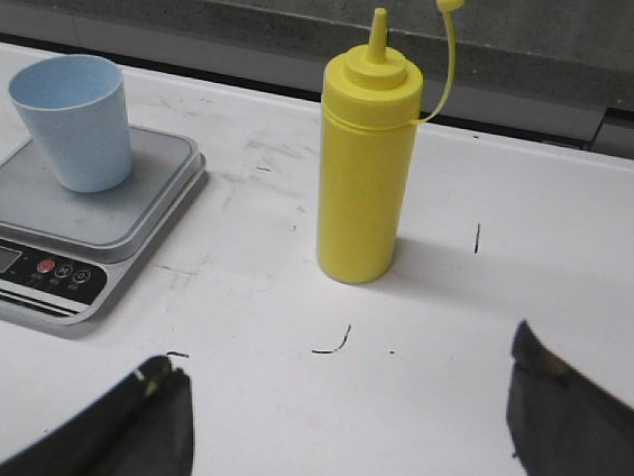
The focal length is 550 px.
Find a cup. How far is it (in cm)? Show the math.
Pixel: (71, 129)
Edges: (62, 56), (79, 191)
Size in the image = √((79 − 62)² + (191 − 56)²) = 136 px
True size ≈ 10.0 cm
Distance from the camera = focal length × true size ÷ size in the image = 550 × 10.0 ÷ 136 = 40.4 cm
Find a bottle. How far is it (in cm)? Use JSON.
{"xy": [373, 90], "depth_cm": 32.5}
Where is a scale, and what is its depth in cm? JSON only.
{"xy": [63, 252], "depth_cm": 41.0}
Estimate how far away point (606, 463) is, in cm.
7.7
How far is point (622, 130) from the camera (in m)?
0.558
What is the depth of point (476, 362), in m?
0.389
